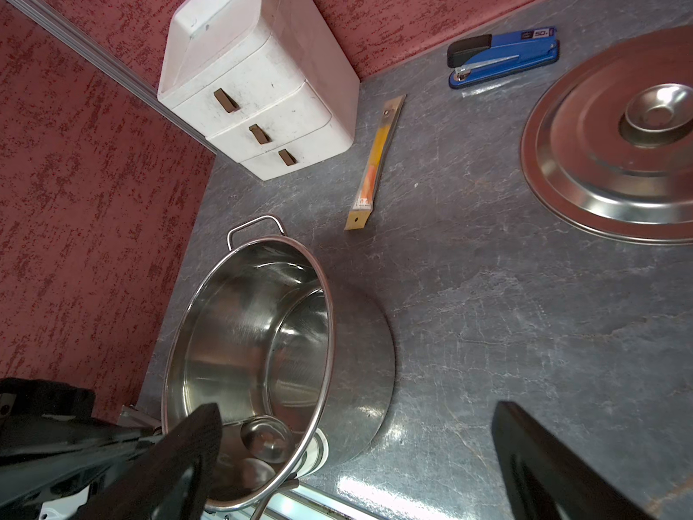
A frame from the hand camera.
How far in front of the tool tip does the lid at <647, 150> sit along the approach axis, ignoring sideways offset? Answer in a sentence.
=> For the fingertips to be even with the lid at <647, 150>, the arm must advance 10.6in.
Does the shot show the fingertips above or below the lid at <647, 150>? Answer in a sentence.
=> In the shot, the fingertips are below the lid at <647, 150>.
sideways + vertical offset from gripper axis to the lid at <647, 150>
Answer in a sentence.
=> In the end effector's frame, pointing the fingers straight at the lid at <647, 150> calls for a shift of 12.5in right and 1.7in up.
